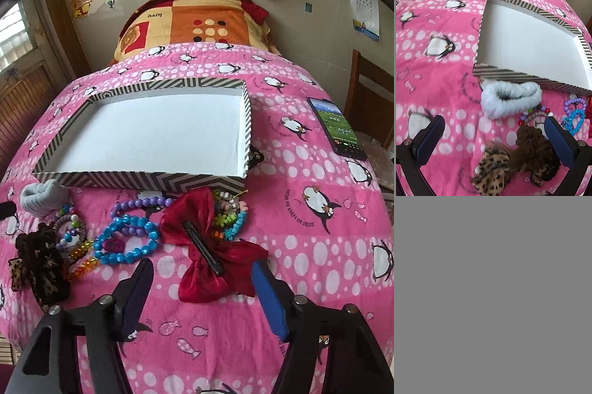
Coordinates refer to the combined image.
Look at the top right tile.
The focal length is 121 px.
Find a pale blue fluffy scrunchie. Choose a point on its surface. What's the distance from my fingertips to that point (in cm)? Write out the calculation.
Where the fingertips would meet: at (494, 116), depth ≈ 13.1 cm
Pale blue fluffy scrunchie: at (511, 101), depth ≈ 13.6 cm
Forward = object depth - fingertip depth = 13.6 - 13.1 = 0.5 cm
Right of the fingertips ≈ 2.0 cm
Down from the fingertips ≈ -1.6 cm
Straight-line distance = √(forward² + right² + down²) = √(0.5² + 2.0² + (-1.6)²) = 2.6 cm
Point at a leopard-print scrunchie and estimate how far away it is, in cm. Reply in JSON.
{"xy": [495, 170], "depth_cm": 12.8}
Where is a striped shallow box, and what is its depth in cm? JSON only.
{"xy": [490, 71], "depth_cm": 16.8}
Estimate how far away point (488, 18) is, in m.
0.238
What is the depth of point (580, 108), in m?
0.231
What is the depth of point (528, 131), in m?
0.151
